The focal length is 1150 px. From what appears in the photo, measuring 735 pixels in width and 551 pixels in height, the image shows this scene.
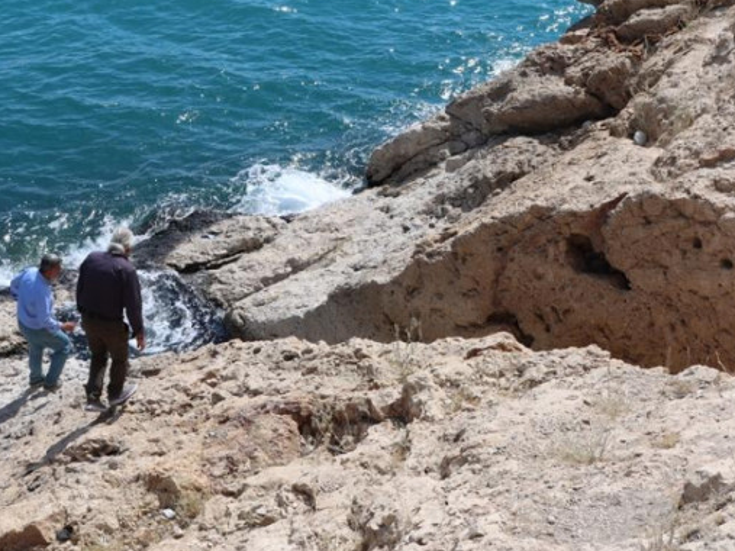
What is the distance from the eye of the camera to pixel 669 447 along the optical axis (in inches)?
263

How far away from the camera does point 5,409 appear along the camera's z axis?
11948mm

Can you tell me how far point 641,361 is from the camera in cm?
1046

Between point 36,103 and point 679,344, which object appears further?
point 36,103

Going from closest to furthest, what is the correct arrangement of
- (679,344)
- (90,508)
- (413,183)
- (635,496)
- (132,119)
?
(635,496) < (90,508) < (679,344) < (413,183) < (132,119)

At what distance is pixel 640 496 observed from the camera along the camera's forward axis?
6.26 m

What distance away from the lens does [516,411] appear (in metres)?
7.82

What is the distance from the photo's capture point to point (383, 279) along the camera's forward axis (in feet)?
40.2

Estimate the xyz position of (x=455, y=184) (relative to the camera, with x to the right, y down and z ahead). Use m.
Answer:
(1.06, -1.09, 13.72)

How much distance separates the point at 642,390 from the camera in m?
7.75

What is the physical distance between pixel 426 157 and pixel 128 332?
6209mm

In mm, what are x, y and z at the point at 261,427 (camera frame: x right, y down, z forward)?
(-793, 1133, 8663)

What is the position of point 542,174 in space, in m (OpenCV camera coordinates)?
(1.86, -1.07, 12.11)

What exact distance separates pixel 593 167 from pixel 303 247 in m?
4.86

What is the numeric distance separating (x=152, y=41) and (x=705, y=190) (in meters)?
15.7

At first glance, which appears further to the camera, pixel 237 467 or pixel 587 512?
pixel 237 467

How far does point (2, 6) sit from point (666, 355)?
18.6 metres

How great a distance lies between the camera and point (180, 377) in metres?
10.3

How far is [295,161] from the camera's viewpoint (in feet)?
63.1

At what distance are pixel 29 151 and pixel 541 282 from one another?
11546 millimetres

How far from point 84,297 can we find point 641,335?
5010 millimetres

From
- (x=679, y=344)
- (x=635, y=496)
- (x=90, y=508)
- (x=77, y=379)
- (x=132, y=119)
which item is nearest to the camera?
(x=635, y=496)

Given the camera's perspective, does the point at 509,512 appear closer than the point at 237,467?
Yes
